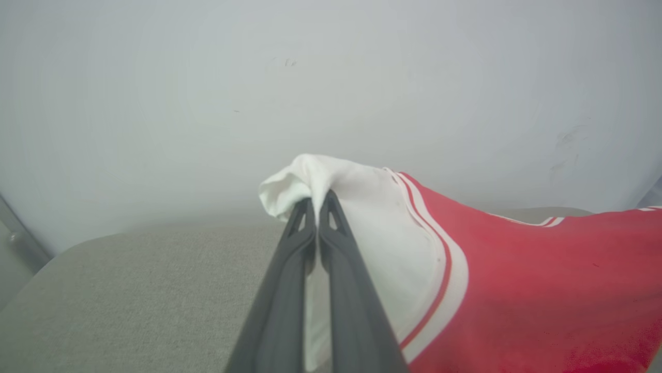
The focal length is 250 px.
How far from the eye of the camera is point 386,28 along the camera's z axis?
1.455ft

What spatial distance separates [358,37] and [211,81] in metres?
0.275

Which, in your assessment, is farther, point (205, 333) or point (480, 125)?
point (480, 125)

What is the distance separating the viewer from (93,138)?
1.555 ft

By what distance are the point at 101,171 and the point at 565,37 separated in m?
1.005

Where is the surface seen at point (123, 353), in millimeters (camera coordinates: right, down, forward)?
(-223, 190, 263)

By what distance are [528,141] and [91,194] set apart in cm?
103.5

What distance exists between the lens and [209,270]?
361 millimetres

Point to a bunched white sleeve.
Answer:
(362,207)

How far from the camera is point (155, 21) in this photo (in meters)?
0.389

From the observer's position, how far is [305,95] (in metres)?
0.487

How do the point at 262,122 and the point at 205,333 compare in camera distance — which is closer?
the point at 205,333

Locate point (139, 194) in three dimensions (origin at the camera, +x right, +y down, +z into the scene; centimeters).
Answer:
(-42.2, 3.4, 55.6)

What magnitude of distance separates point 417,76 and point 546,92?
1.070ft

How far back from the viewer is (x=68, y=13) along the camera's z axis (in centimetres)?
36.2

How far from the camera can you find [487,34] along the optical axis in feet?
1.553

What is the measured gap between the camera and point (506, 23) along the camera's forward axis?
0.466m

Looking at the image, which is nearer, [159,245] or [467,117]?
[159,245]
